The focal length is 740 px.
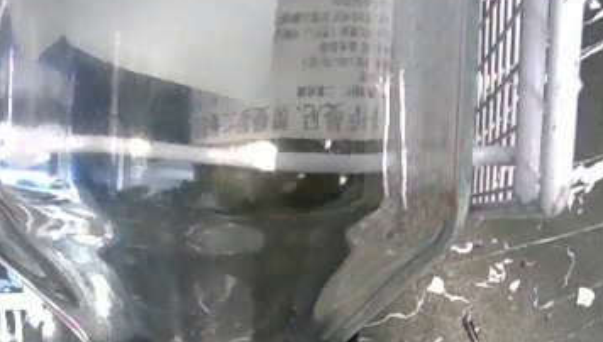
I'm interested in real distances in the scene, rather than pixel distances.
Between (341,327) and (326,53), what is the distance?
4.4cm

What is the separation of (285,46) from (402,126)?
0.020m

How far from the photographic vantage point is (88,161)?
9.9 cm

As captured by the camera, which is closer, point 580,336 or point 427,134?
point 427,134

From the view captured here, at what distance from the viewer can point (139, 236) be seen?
0.101 m

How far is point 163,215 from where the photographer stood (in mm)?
99

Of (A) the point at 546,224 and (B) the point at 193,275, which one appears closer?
(B) the point at 193,275

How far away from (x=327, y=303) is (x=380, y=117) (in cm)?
2.9

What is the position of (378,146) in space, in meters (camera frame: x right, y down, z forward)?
(0.010, -0.003, 0.104)

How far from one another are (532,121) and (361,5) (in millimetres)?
30

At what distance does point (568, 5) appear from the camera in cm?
10.9

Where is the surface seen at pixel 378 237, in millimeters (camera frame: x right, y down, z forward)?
(11, 10, 107)

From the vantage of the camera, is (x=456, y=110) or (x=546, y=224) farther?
(x=546, y=224)

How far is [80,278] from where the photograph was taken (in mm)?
106

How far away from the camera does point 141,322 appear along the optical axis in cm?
10.8

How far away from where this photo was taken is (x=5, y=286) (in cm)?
19.5

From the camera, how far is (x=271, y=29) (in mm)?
99

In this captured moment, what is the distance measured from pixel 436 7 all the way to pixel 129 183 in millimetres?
49

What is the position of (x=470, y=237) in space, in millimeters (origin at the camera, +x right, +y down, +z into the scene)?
(57, 23, 254)

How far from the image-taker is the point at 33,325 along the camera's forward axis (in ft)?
0.642
